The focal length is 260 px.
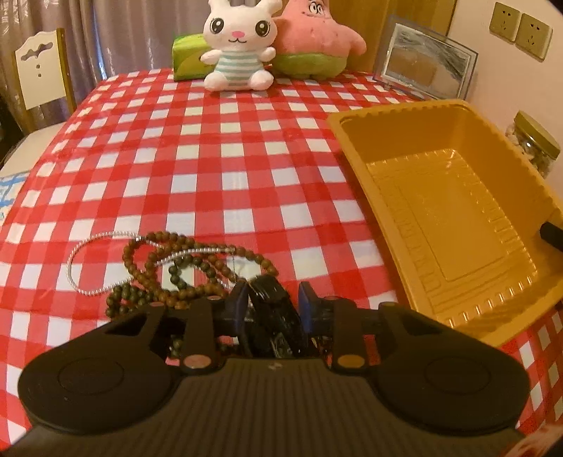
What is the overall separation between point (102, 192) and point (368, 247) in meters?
0.276

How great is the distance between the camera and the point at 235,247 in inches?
8.24

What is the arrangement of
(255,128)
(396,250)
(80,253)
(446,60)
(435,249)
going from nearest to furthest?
1. (396,250)
2. (80,253)
3. (435,249)
4. (255,128)
5. (446,60)

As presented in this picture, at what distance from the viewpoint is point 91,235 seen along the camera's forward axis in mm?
204

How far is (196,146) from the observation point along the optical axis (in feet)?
0.973

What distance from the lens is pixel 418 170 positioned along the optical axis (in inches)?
10.97

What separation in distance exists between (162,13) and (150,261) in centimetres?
134.9

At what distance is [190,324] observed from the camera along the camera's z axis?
0.254 ft

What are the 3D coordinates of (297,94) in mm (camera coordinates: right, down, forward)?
(39, -218, 408)

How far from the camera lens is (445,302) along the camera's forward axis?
0.185 meters

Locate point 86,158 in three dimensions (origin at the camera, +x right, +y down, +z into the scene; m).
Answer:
(-0.245, -0.083, 0.269)

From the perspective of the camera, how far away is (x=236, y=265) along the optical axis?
0.205 metres

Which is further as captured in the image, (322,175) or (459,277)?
(322,175)

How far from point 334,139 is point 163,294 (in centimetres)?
27.4

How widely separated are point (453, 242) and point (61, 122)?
1867 millimetres

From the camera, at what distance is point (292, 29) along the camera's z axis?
0.362m

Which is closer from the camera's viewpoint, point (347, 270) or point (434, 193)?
point (347, 270)

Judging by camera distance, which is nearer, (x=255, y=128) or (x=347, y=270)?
(x=347, y=270)

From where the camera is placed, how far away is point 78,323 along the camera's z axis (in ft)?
0.496

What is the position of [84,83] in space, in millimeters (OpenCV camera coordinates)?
(-1070, -786, 1031)

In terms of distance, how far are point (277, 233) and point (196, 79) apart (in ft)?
1.226

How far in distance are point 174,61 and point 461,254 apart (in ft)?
1.688

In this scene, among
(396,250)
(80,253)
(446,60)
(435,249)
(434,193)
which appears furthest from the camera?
(446,60)
